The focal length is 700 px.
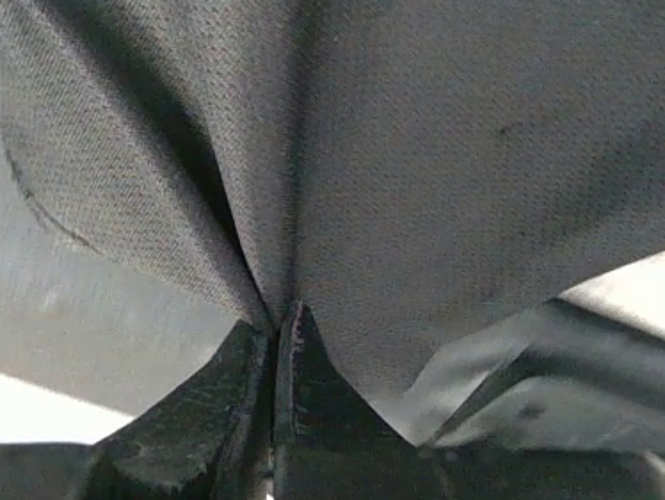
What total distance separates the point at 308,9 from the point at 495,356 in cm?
10.5

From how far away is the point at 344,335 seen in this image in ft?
0.545

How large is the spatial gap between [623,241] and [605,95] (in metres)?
0.032

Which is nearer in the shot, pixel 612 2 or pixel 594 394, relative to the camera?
pixel 612 2

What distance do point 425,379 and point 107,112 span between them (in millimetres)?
108

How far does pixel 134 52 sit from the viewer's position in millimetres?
119

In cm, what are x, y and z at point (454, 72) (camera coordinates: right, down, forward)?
(2.1, -3.1, 12.3)

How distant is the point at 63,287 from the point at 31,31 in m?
0.079

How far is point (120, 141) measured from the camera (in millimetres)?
126

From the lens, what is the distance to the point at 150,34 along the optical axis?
0.116 meters

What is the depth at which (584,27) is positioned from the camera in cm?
11.6

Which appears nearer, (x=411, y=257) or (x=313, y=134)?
(x=313, y=134)

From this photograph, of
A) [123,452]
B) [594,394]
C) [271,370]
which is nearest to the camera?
[123,452]

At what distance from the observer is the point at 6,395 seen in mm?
228

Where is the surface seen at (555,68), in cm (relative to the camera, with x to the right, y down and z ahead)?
(3.9, -3.1, 12.2)

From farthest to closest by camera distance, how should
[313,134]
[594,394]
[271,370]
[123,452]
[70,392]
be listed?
[70,392] → [594,394] → [313,134] → [271,370] → [123,452]

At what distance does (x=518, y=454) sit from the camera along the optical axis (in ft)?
0.112

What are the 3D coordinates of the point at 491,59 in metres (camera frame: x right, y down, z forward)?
(0.028, -0.033, 0.121)

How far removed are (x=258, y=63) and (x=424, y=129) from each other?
37 mm

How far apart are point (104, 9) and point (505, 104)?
7.2 centimetres

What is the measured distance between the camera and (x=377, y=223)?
0.145 metres

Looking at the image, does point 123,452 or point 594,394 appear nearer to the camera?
point 123,452

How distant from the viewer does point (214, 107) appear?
116 millimetres
